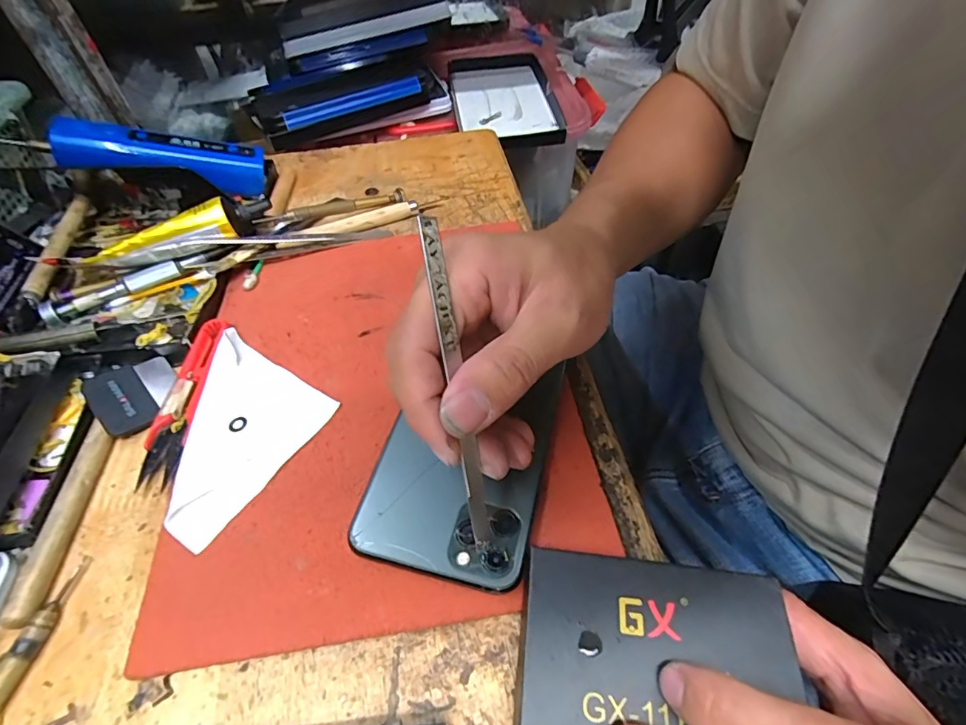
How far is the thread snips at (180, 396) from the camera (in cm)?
25.6
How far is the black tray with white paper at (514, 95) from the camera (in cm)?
52.7
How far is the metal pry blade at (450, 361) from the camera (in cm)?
18.3
